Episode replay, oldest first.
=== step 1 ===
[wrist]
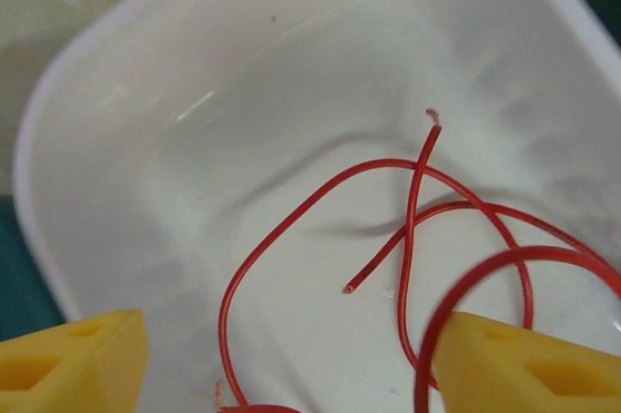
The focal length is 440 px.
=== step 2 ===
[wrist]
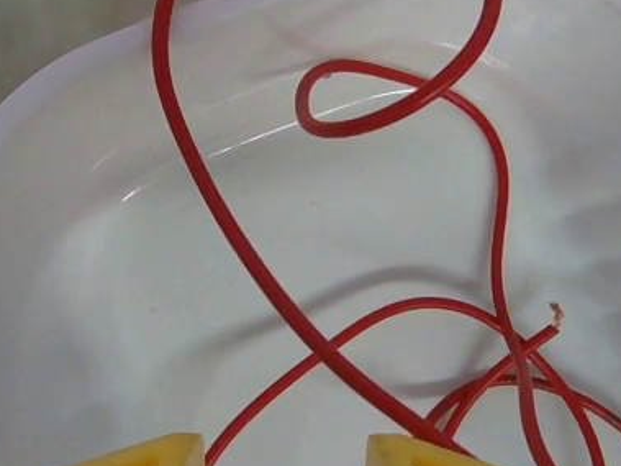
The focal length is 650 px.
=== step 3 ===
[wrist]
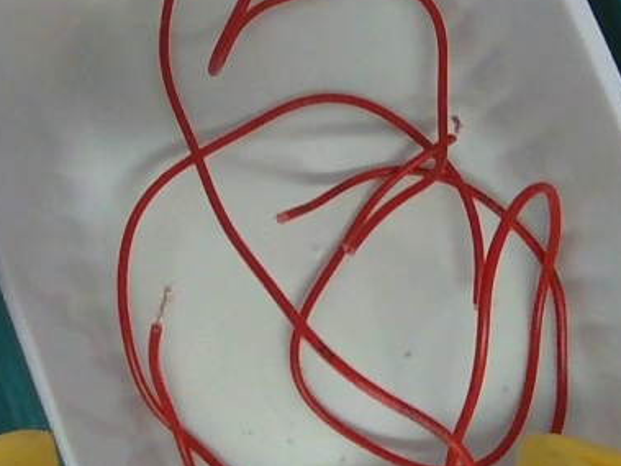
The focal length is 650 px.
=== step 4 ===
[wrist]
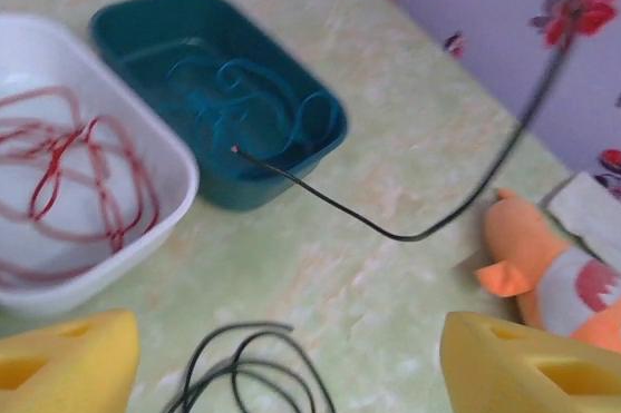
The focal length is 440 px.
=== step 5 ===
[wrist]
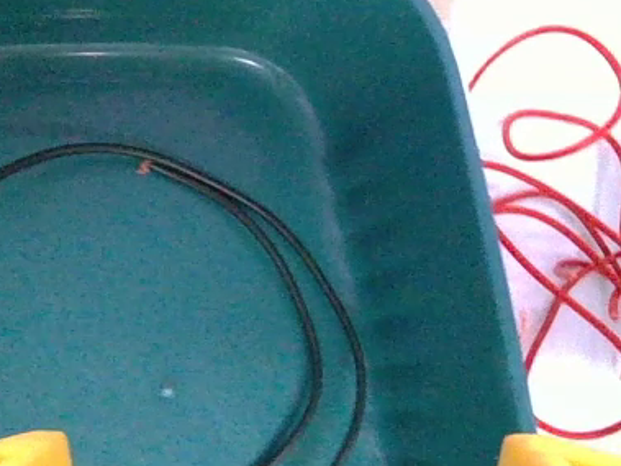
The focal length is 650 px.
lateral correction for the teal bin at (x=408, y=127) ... Right.
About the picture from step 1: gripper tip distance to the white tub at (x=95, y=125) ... 4 inches.
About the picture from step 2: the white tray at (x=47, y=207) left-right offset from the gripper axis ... Left 2 inches.
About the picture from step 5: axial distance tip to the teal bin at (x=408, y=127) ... 5 inches.
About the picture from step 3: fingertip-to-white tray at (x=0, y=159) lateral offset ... Left 3 inches.
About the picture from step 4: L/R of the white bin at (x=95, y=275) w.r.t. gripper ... Left.
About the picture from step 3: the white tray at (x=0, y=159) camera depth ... 7 inches.
